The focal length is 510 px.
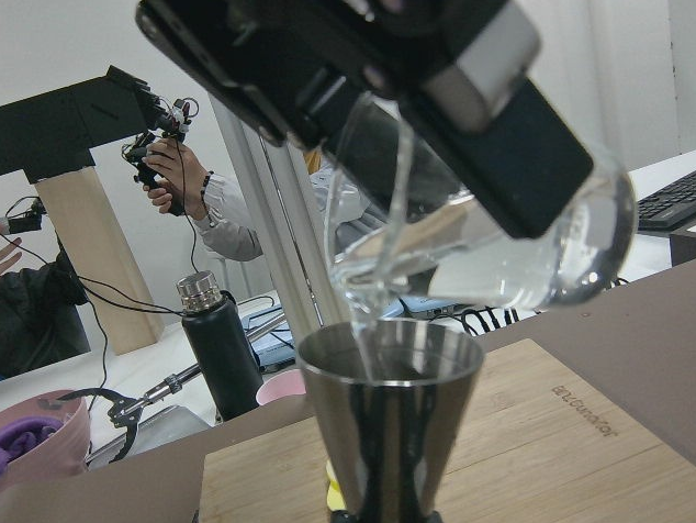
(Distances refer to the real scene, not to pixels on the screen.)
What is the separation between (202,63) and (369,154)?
0.057 metres

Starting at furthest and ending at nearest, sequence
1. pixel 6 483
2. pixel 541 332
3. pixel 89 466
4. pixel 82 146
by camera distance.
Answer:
pixel 82 146 > pixel 89 466 > pixel 6 483 > pixel 541 332

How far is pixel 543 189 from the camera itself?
0.388 feet

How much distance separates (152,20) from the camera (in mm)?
149

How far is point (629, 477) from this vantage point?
32.1cm

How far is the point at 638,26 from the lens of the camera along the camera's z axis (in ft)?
6.318

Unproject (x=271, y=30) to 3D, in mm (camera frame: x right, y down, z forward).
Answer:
(-22, -66, 146)

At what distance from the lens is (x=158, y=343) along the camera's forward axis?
110.6 cm

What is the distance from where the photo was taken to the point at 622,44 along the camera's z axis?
2011 millimetres

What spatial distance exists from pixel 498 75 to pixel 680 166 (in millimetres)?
1396

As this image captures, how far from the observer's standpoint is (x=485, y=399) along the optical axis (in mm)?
431

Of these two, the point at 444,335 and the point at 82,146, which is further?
the point at 82,146

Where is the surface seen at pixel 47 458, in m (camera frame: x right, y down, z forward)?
(-0.374, 0.245, 0.632)

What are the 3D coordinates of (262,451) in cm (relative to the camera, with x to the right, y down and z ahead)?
(-7.5, 16.7, 45.0)

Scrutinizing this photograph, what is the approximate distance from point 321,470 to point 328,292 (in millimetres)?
161

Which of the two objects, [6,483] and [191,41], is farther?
[6,483]

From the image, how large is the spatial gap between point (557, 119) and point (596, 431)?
12.60 inches

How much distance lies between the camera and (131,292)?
3.561 feet

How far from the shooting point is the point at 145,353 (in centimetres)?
107.5

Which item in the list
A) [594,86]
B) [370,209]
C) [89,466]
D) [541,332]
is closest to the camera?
[370,209]

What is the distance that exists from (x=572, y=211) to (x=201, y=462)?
45.0 cm

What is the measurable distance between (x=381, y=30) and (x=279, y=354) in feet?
2.494

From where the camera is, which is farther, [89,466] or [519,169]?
[89,466]
